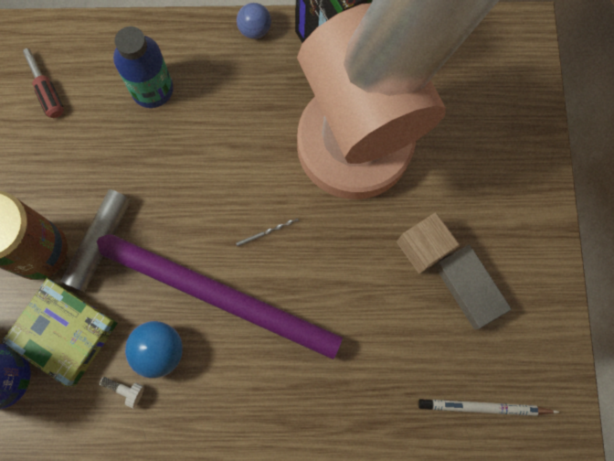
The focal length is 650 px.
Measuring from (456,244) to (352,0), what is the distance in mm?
260

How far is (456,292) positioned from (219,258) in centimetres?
25.1

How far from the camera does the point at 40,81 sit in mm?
716

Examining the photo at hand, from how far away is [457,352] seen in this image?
680 mm

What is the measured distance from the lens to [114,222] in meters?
0.68

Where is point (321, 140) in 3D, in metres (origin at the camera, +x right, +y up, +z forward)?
(0.015, 0.096, 0.693)

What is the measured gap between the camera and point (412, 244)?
2.172ft

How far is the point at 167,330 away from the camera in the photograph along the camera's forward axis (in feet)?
2.07

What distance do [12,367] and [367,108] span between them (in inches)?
16.44

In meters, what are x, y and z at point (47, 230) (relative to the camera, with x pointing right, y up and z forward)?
(-0.259, 0.000, 0.630)

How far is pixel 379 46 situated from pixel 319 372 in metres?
0.34

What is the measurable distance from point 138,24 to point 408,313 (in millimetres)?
458

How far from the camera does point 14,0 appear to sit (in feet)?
5.19

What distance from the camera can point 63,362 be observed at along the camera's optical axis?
63.7cm

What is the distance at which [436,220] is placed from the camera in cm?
66.8

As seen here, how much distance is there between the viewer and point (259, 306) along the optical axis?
25.99 inches

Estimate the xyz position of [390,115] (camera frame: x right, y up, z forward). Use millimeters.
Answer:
(68, 93, 527)
